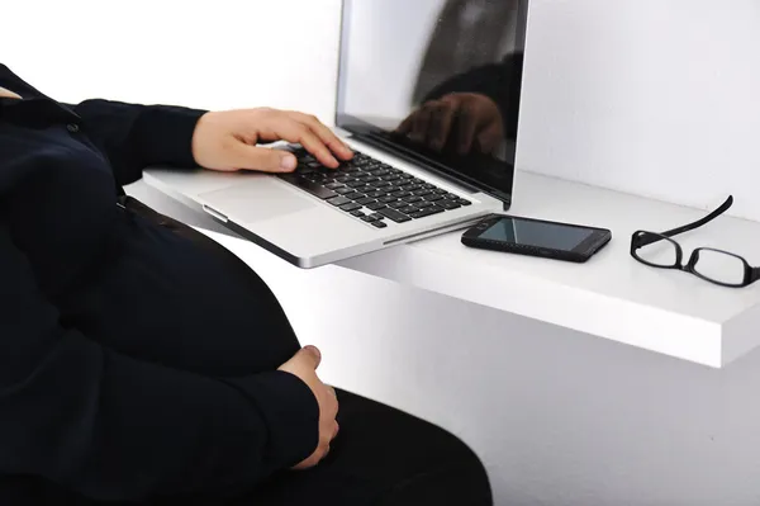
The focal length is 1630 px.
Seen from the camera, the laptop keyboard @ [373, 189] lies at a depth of 165cm.
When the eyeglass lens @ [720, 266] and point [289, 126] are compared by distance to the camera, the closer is the eyeglass lens @ [720, 266].
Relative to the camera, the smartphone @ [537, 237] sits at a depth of 154cm.
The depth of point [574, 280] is 145cm.
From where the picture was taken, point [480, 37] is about 163cm away.
